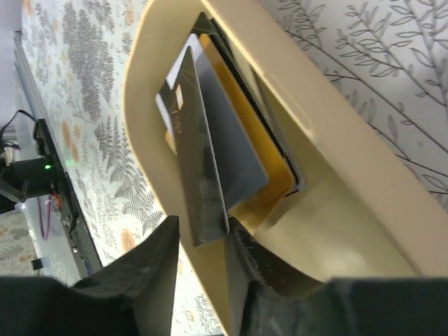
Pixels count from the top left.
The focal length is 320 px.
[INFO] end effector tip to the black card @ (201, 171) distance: 0.023 metres.
